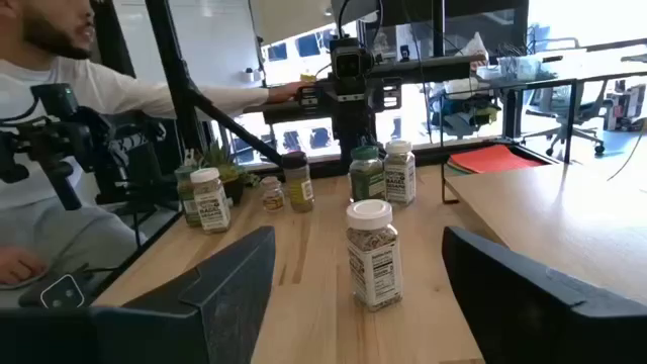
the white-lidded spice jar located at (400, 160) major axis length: 4 inches
